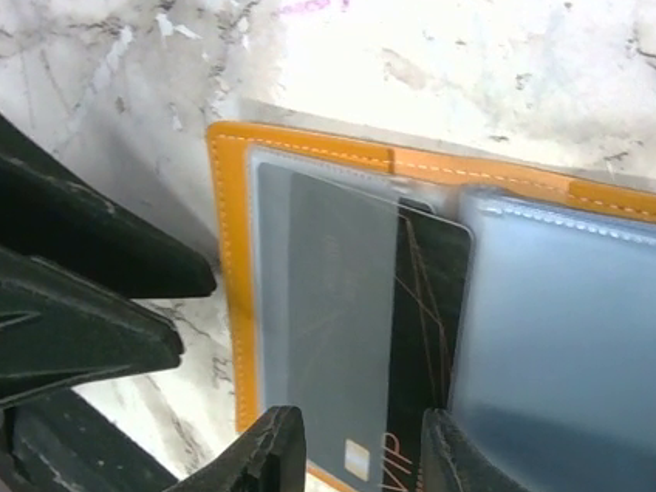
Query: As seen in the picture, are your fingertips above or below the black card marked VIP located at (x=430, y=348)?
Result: below
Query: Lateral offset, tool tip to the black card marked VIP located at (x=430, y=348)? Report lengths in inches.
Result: 0.6 right
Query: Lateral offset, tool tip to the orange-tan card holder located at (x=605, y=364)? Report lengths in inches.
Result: 1.9 right
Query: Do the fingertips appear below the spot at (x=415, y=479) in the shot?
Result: no
